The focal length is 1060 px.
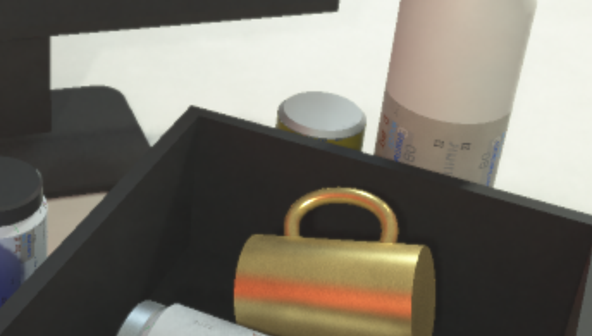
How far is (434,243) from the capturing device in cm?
75.9

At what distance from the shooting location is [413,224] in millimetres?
757

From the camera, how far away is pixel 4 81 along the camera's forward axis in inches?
35.07

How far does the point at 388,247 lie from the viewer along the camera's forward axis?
25.52 inches

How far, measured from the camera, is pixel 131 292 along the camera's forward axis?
73.7 centimetres
